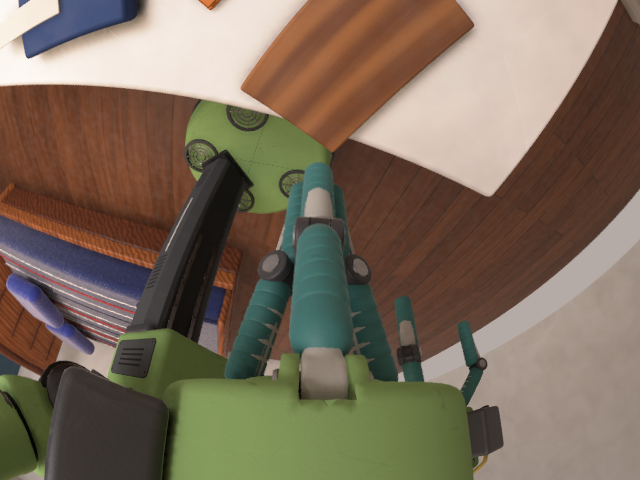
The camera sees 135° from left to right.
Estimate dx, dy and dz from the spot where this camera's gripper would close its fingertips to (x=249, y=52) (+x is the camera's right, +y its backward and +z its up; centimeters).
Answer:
(-7.0, -9.5, 17.1)

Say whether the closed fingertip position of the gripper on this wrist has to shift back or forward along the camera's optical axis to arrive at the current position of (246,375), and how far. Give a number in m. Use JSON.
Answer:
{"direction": "back", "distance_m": 0.049}

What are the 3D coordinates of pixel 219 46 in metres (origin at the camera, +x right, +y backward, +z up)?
(-0.103, -0.216, 0.199)

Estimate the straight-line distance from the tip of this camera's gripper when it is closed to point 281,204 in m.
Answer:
0.922

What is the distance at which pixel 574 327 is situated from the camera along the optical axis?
6.806ft

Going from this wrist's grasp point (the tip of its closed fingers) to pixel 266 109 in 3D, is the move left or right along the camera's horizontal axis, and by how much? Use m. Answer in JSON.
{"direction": "left", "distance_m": 0.058}

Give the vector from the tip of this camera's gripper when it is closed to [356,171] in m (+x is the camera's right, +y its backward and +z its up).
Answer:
(0.165, -1.058, 0.288)

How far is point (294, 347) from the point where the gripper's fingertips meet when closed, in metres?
0.088

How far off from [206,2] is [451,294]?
7.372 feet

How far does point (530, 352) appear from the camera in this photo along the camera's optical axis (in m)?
2.593

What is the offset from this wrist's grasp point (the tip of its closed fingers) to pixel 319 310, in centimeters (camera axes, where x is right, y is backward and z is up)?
(0.1, 7.7, -3.4)

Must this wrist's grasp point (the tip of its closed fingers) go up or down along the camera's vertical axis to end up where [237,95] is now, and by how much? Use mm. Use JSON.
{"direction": "up", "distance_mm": 138}

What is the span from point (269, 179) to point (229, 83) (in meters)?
0.700

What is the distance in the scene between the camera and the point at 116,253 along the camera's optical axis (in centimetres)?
117.4

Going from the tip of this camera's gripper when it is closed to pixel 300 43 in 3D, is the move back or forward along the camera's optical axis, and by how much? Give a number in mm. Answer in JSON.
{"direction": "forward", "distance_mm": 81}

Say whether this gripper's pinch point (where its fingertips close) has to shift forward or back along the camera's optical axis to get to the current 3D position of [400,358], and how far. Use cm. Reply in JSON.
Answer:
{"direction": "forward", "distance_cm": 3.8}

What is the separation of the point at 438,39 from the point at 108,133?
144.1 centimetres

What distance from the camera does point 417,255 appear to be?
1617 millimetres

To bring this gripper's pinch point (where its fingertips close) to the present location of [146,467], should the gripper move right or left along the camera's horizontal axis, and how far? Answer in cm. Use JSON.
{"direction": "left", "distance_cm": 2.8}

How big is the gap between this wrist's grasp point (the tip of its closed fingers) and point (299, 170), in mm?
812
